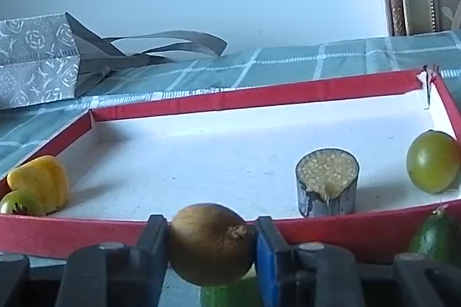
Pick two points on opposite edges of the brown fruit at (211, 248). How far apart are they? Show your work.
True size ≈ 2.4 cm
Opposite edges: (211, 203), (211, 286)
Size in pixels = 286 - 203 = 83 px
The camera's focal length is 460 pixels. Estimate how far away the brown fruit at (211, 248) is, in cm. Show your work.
Distance from the camera = focal length · true size / size in pixels = 460 · 2.4 / 83 = 13.3 cm
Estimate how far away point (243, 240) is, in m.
0.124
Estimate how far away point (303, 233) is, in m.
0.205
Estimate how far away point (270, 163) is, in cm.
33.1
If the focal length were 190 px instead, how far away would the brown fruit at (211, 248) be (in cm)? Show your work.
Distance from the camera = focal length · true size / size in pixels = 190 · 2.4 / 83 = 5.5 cm
